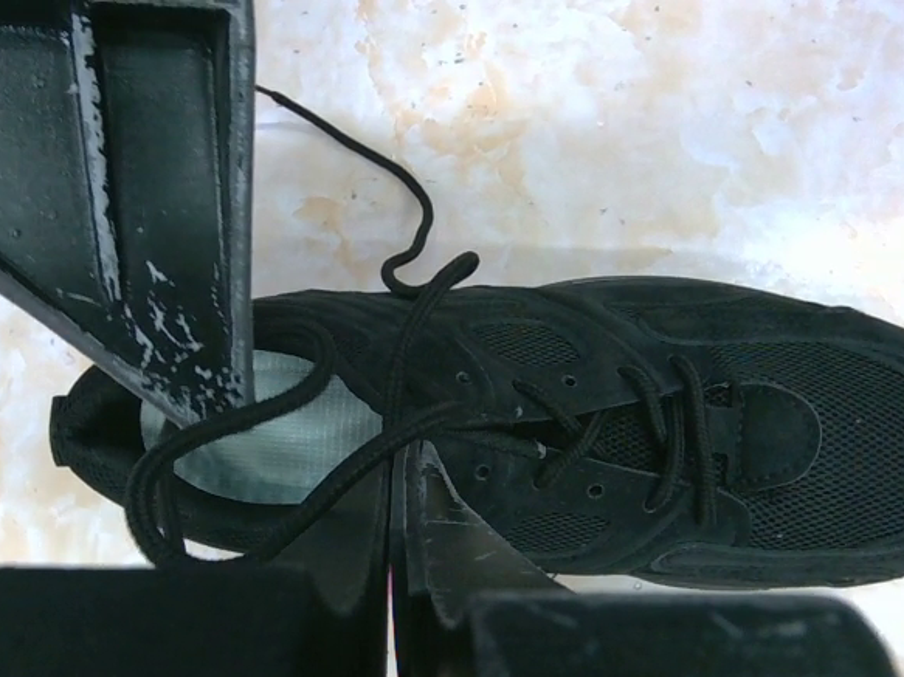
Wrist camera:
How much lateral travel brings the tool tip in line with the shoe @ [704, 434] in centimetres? 7.7 cm right or so.
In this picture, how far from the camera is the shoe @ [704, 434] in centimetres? Approximately 17.0 cm.
